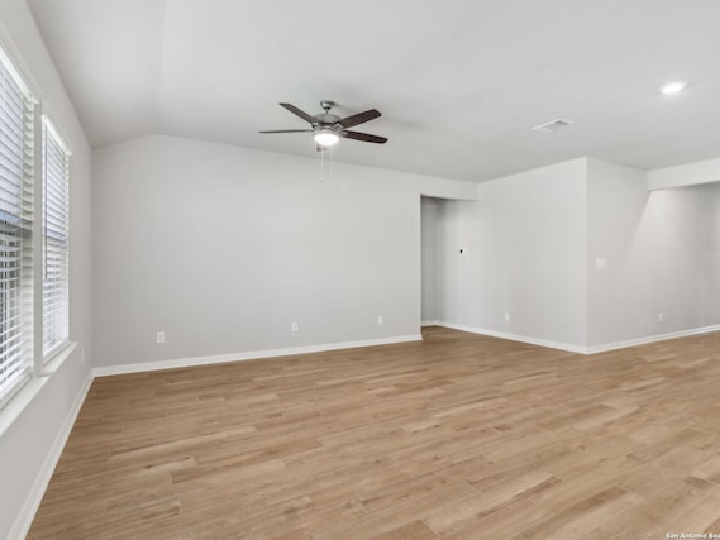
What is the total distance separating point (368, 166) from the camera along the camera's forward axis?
5869 mm

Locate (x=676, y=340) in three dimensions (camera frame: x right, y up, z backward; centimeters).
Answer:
(495, -111, -610)

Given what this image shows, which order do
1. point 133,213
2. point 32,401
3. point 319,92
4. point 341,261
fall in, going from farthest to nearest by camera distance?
point 341,261, point 133,213, point 319,92, point 32,401

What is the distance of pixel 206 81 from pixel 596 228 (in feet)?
16.6

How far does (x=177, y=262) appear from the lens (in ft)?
15.3

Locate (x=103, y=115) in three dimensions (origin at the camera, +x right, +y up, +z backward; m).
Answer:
(-2.25, 1.35, -3.54)

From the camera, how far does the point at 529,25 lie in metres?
2.38

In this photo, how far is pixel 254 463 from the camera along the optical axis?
243cm

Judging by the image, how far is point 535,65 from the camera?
2.84m

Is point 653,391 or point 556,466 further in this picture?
point 653,391

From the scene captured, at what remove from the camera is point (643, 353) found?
17.3 feet

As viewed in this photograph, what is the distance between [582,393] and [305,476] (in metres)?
2.74

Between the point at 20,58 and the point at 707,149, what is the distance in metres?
6.56

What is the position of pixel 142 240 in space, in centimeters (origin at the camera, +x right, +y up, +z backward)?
(-243, 33, -451)

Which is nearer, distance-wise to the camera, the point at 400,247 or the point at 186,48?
the point at 186,48

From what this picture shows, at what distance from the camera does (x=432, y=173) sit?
635cm

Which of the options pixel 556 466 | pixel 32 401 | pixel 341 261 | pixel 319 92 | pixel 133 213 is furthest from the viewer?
pixel 341 261

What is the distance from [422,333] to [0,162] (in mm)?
6021

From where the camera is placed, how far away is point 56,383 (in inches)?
101

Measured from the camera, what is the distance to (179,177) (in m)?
4.67

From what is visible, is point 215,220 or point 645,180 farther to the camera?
point 645,180

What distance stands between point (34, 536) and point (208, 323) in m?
3.09

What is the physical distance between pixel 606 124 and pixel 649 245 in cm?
305
